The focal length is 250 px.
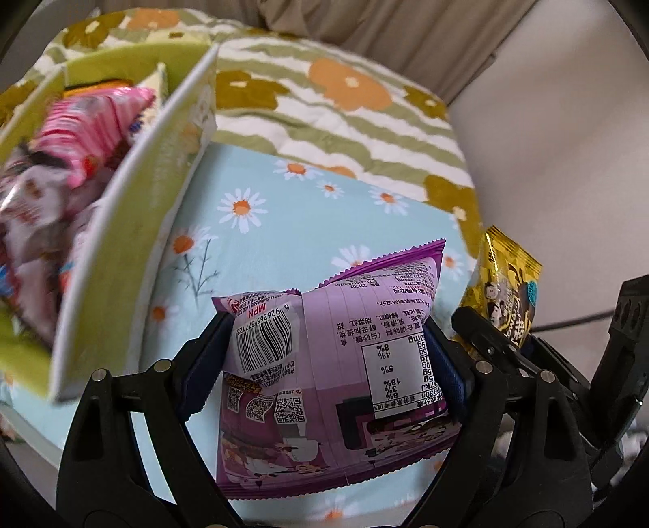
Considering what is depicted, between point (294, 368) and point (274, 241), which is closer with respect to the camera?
point (294, 368)

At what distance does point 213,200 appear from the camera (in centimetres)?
24.7

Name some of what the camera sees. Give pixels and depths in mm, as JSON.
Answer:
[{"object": "green box", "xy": [134, 228], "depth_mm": 136}]

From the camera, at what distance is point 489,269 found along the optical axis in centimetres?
15.2

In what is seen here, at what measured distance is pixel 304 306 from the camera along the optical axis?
9.6 cm

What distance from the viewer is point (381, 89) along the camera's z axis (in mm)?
739

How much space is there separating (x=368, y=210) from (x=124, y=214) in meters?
0.267

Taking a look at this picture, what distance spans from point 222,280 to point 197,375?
0.158 m

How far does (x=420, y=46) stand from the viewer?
86.8 cm

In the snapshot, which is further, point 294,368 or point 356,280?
point 356,280

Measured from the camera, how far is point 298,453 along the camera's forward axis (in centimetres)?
7.2

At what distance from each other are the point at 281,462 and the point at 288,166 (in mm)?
301

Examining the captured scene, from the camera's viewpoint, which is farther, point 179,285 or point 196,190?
point 196,190

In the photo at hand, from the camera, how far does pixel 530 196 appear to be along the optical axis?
1.989 feet

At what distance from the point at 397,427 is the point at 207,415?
0.597 feet

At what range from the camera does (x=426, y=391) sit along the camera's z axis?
7.3 centimetres

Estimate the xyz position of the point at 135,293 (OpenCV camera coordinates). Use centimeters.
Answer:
(-14.8, 3.3, 15.2)

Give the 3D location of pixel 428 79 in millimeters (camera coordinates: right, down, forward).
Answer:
(551, -910, 1015)
